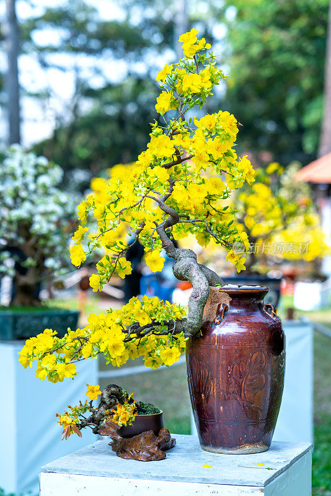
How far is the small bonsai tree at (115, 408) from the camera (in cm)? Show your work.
Edges: (62, 431), (161, 411)
True size ≈ 32.4 cm
Size in pixels = √((161 − 62)² + (431 − 411)²) = 101 px
Focal length ≈ 620 px
Depth = focal length × true size ÷ size in pixels = 620 × 32.4 ÷ 101 = 198.9 cm
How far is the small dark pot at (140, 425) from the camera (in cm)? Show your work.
Edges: (117, 430), (163, 426)
True size ≈ 15.0 cm
Size in pixels = √((163 − 117)² + (430 − 426)²) = 46 px
Depth = focal length × true size ÷ size in pixels = 620 × 15.0 ÷ 46 = 202.2 cm
